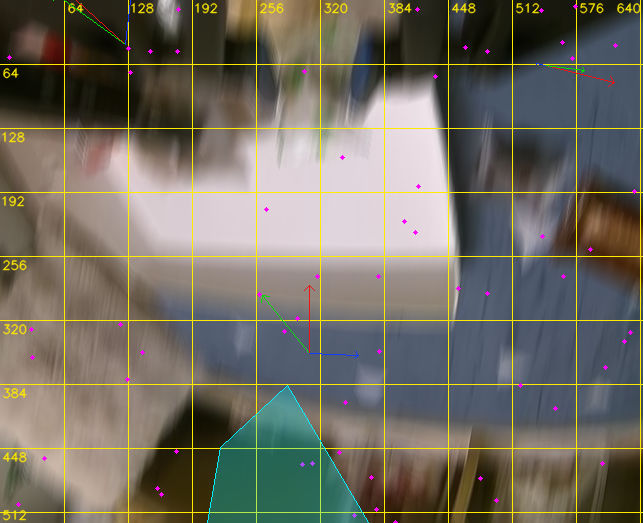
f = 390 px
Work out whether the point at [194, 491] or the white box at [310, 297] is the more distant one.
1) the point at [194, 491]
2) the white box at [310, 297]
1)
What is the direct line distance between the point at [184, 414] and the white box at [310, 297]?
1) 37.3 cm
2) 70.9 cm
2)
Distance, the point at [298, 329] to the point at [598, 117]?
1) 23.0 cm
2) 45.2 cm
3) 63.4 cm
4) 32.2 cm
4)
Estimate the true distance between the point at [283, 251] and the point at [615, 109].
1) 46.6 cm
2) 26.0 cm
2)
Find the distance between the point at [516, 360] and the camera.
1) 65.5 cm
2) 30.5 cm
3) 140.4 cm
2)
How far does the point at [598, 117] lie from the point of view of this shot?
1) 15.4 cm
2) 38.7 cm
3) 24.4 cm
1)
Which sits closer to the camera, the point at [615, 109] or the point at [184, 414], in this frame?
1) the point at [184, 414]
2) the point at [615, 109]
2)
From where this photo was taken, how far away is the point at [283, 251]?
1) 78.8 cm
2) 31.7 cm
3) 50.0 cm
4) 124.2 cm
2)
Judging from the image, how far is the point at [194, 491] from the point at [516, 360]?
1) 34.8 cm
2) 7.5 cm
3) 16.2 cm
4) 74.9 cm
4)
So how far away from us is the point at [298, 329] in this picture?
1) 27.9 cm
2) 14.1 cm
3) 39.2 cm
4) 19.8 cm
3)
